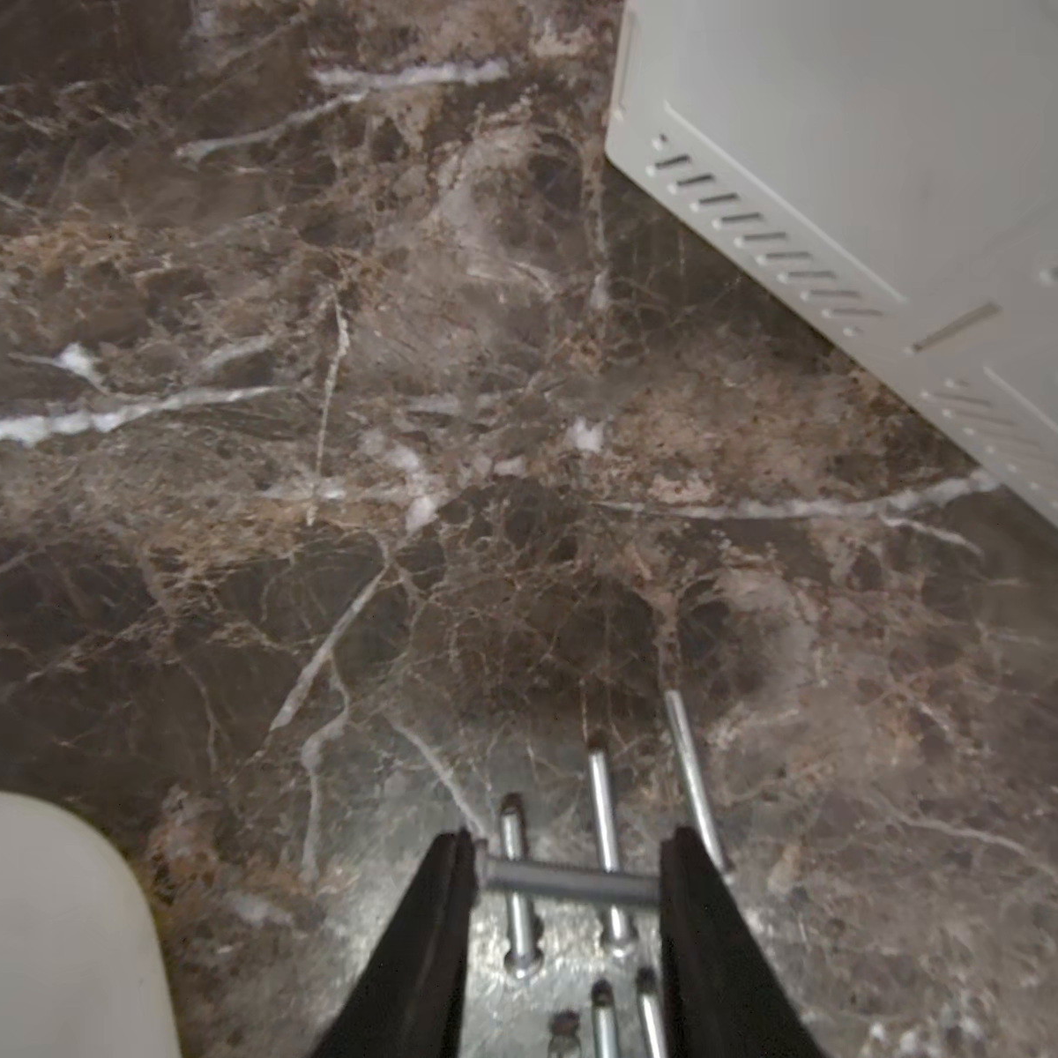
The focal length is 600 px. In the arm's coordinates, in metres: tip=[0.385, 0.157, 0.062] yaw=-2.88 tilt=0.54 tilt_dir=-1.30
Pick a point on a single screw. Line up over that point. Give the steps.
Single screw: pixel (570, 884)
Where the gripper would land: (558, 771)
Gap right in the image ≈ 0.003 m
Gap up in the image ≈ -0.024 m
Image right, in the arm's axes = (cos(yaw), sin(yaw)) = (cos(-2.88), sin(-2.88)) = (-0.966, -0.259)
Image up, in the arm's axes = (-sin(yaw), cos(yaw)) = (0.259, -0.966)
Move = gap right × image right + gap up × image up = 0.003 × (-0.966, -0.259) + (-0.024) × (0.259, -0.966) = (-0.009, 0.022) m
New position = tip + move = (0.385, 0.157) + (-0.009, 0.022) = (0.376, 0.179) m
Length of the move = √((-0.009)² + 0.022²) = 0.024 m
Lined up before the move (within 0.02 m)? 0.024 ≥ 0.02, so no
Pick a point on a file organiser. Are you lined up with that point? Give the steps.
File organiser: pixel (1043, 228)
Where the gripper would land: (558, 771)
Gap right in the image ≈ 0.071 m
Gap up in the image ≈ 0.092 m
Image right, in the arm's axes = (cos(yaw), sin(yaw)) = (cos(-2.88), sin(-2.88)) = (-0.966, -0.259)
Image up, in the arm's axes = (-sin(yaw), cos(yaw)) = (0.259, -0.966)
Move = gap right × image right + gap up × image up = 0.071 × (-0.966, -0.259) + 0.092 × (0.259, -0.966) = (-0.045, -0.107) m
New position = tip + move = (0.385, 0.157) + (-0.045, -0.107) = (0.340, 0.050) m
Length of the move = √((-0.045)² + (-0.107)²) = 0.116 m
Lined up (within 0.02 m)? 0.116 ≥ 0.02, so no
